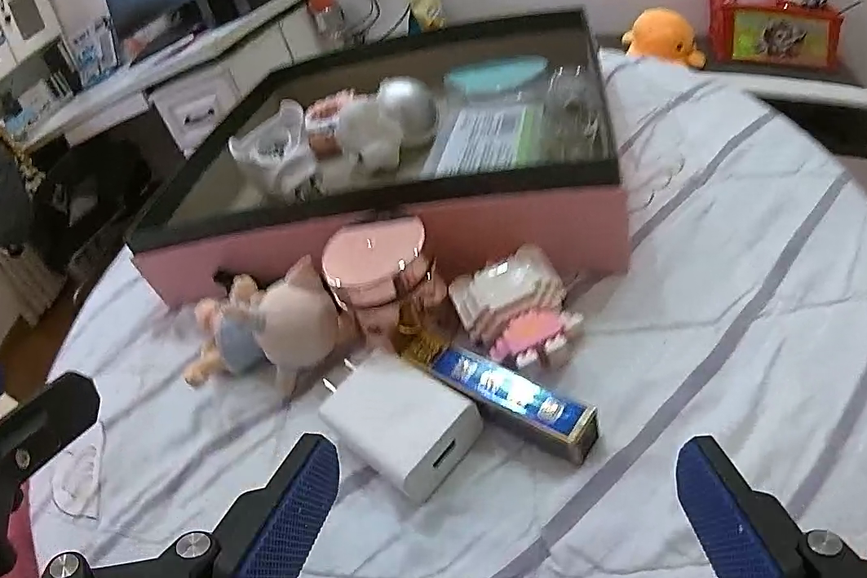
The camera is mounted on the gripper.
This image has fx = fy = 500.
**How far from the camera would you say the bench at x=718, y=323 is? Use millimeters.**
195

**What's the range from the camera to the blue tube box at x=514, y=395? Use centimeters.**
17.3

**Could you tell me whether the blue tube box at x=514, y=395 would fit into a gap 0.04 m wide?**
Yes

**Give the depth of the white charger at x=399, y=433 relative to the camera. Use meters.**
0.168

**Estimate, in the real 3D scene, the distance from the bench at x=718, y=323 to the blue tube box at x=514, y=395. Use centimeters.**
9.1

